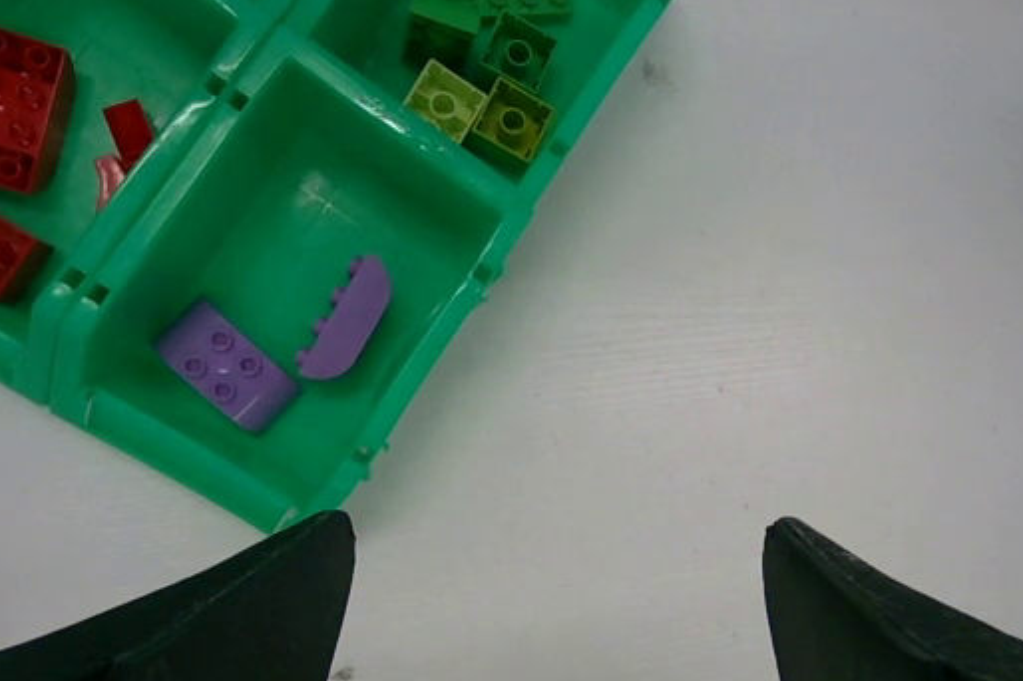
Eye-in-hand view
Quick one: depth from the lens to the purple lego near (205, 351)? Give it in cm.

Close to 34.4cm.

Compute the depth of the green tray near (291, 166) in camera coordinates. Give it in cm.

It's 36.4cm away.

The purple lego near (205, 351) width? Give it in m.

It measures about 0.031m.

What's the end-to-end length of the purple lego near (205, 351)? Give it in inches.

Probably 2.3in.

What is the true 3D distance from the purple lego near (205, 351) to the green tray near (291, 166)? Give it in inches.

Best guess: 3.8in.

